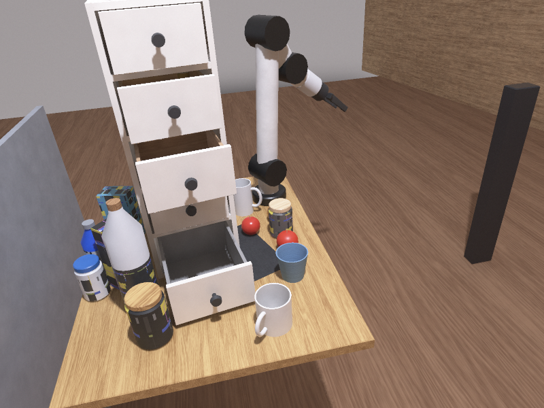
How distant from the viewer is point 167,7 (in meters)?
0.789

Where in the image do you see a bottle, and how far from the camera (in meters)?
(126, 248), 0.864 meters

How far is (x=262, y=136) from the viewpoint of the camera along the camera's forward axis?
51.21 inches

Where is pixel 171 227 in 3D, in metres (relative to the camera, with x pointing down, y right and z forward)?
(0.061, -0.260, 1.022)

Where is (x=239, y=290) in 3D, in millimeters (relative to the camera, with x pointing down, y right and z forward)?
(206, -79, 943)

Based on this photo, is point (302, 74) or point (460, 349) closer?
point (302, 74)

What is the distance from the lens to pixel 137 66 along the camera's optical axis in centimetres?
81.8

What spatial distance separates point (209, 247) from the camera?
114.6cm

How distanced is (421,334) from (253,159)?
1.089m

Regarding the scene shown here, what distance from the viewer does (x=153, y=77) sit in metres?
1.016

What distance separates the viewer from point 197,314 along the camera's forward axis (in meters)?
0.933

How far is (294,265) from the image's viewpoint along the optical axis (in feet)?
3.299

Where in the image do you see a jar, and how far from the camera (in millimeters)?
(148,315), 833 millimeters

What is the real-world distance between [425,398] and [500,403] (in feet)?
0.865

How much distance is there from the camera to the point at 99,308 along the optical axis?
3.317ft

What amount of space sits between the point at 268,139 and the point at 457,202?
1863mm

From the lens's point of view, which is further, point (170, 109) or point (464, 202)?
point (464, 202)

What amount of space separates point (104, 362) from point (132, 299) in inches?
6.45

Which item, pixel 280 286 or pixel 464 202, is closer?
pixel 280 286
